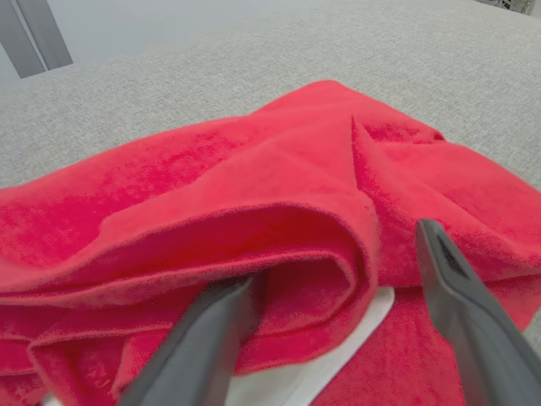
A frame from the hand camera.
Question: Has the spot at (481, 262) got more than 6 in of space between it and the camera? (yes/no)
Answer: no

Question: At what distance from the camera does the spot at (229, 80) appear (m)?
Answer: 0.274

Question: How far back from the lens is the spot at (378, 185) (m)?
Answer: 0.117

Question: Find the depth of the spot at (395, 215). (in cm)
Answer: 11.3

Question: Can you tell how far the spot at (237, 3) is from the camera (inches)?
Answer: 27.7

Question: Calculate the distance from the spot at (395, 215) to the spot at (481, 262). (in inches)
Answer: 1.4

